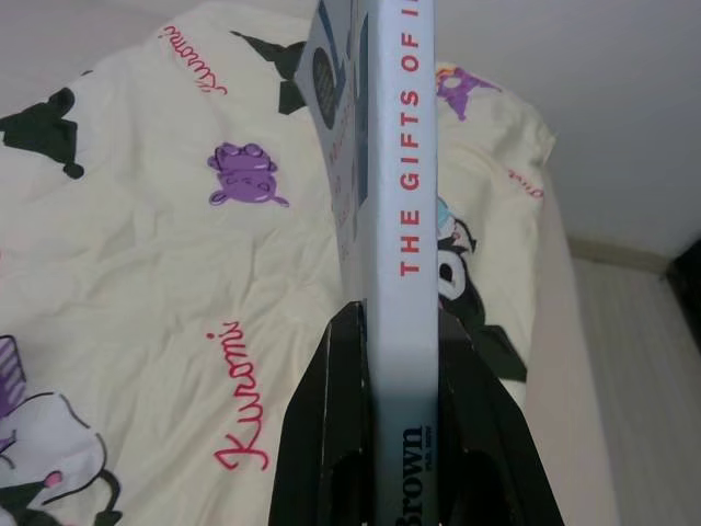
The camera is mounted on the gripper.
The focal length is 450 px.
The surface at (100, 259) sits 434 mm from the camera.
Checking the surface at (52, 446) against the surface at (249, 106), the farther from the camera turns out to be the surface at (249, 106).
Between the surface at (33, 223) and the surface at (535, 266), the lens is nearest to the surface at (33, 223).
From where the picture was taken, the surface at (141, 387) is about 370 mm away.
